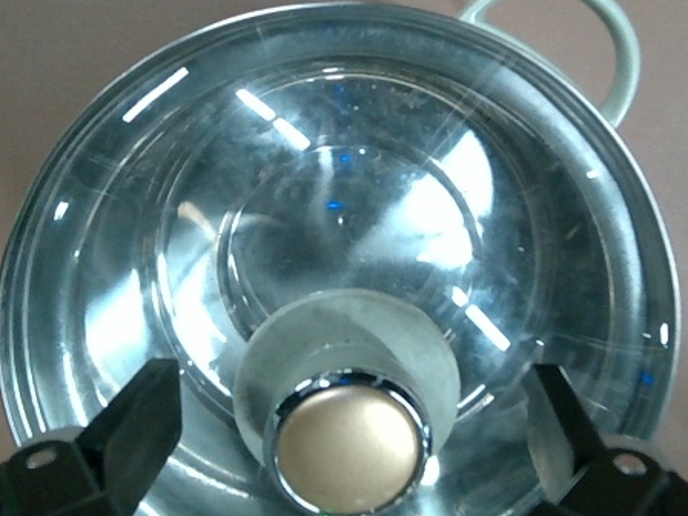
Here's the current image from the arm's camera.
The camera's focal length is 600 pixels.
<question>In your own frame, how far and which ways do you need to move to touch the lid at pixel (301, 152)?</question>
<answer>3.6 centimeters left, 5.9 centimeters up and 13.9 centimeters forward in the hand's frame.</answer>
